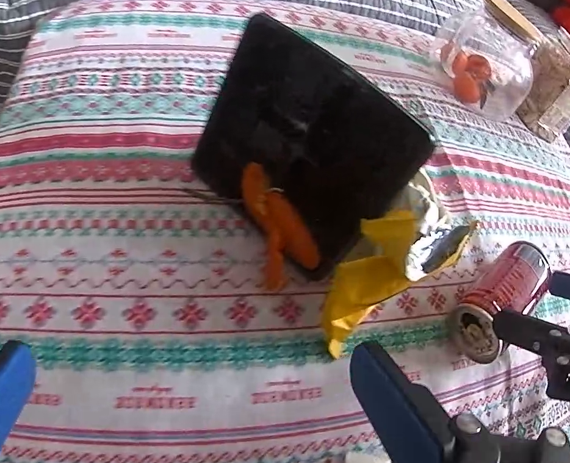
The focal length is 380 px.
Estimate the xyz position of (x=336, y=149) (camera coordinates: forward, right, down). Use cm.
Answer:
(18.8, 2.7, -4.1)

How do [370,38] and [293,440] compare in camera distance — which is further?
[370,38]

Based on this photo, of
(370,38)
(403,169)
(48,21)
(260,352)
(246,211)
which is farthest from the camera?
(370,38)

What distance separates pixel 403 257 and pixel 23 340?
0.647 ft

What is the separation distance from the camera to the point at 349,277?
0.573ft

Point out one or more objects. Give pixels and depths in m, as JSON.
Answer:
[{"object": "black tray", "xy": [306, 143], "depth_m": 0.194}]

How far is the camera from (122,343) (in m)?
0.176

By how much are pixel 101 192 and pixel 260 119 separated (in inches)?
4.30

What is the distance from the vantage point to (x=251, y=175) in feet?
0.703

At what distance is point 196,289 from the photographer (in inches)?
8.02

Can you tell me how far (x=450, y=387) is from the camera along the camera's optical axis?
0.723ft

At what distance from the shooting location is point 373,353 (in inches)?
4.06

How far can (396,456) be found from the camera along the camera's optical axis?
0.081 meters

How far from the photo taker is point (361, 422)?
194 mm

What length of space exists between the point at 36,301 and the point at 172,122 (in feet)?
0.516

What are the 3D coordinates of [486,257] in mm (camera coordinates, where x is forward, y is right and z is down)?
(282, 172, 20)

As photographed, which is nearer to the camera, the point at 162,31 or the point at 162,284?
the point at 162,284

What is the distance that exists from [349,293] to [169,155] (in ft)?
0.492
